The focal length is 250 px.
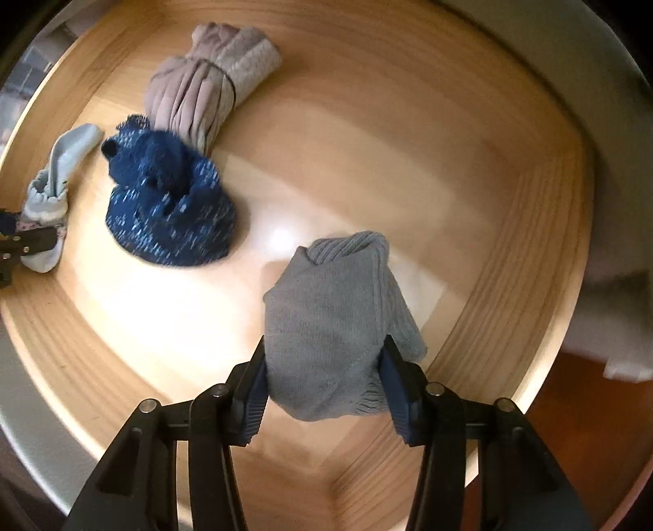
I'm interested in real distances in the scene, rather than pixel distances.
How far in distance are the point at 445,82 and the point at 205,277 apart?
218 millimetres

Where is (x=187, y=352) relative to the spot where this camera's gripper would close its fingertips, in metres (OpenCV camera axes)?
(-0.090, 0.012, 0.009)

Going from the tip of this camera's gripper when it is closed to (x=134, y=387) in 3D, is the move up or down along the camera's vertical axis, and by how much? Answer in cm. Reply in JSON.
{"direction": "down", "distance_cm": 4.8}

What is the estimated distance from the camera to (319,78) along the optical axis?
130mm

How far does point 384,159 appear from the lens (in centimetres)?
13.7

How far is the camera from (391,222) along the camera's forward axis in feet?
0.46

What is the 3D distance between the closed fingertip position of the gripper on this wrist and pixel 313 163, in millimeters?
103

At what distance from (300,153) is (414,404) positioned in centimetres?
13.7

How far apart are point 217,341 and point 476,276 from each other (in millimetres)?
171

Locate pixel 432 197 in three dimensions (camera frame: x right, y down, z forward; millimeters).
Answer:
(66, -49, 140)

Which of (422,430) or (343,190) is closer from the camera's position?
(422,430)

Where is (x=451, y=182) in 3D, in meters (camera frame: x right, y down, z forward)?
(0.082, -0.061, 0.140)

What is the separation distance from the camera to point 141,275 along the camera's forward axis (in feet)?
0.43

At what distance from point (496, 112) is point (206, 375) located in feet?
0.95

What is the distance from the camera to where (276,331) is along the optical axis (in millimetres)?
97

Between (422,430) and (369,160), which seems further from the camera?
(369,160)

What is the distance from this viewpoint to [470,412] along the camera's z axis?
6.3 cm

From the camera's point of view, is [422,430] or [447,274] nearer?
[422,430]

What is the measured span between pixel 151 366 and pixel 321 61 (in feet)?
0.81

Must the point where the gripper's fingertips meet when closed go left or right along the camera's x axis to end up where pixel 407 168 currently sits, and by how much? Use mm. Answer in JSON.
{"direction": "right", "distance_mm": 49}

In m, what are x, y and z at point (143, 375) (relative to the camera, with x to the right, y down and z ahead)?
(-0.133, 0.072, 0.138)

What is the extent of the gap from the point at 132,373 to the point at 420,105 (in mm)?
284

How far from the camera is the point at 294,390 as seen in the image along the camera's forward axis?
0.09 metres

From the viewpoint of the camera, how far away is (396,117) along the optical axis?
135 millimetres

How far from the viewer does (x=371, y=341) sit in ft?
0.32
